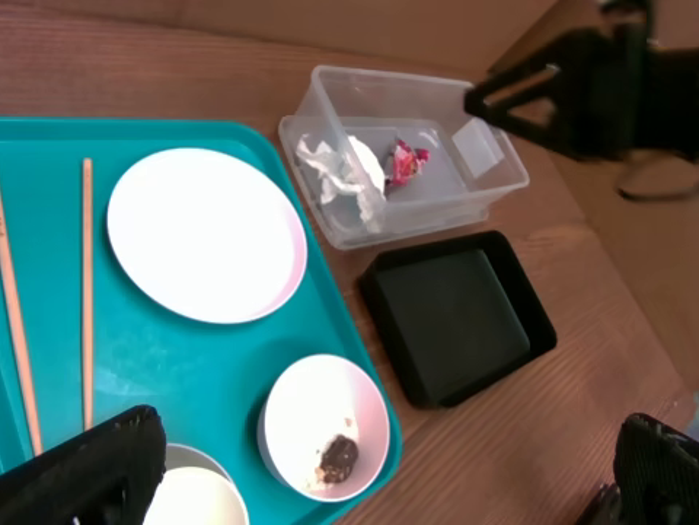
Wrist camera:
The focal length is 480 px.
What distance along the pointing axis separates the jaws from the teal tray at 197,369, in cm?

25.1cm

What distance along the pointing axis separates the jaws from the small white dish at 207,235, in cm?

35.2cm

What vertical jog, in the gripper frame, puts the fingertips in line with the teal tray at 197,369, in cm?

Down 18.6cm

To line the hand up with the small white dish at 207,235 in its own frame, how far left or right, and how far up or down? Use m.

Left 0.178m, down 0.105m

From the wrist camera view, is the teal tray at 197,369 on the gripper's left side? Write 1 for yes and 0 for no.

1

